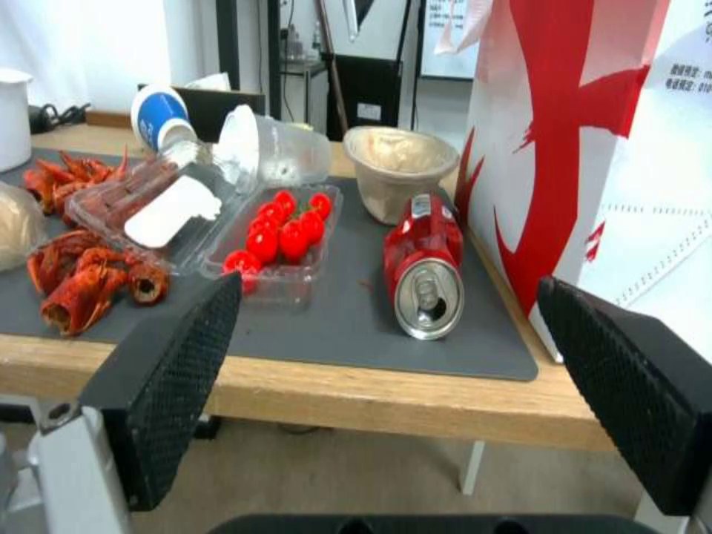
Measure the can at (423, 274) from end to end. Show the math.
Real size: about 13.2 cm
Endpoints: (421, 194), (425, 339)
Size in the image = sqrt((425 - 421)^2 + (339 - 194)^2) = 145 px
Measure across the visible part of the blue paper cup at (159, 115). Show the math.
Real size: about 9.3 cm
Endpoints: (132, 125), (185, 107)
Size in the image = sqrt((185 - 132)^2 + (125 - 107)^2) = 56 px
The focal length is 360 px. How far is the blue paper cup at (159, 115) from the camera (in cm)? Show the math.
Depth = focal length * real size / size in the image = 360 * 9.3 / 56 = 59.8 cm
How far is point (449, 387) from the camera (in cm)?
24.8
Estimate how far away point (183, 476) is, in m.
1.059
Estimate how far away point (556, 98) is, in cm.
26.7
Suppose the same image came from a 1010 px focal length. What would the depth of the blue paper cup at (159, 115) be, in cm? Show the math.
Depth = focal length * real size / size in the image = 1010 * 9.3 / 56 = 167.7 cm
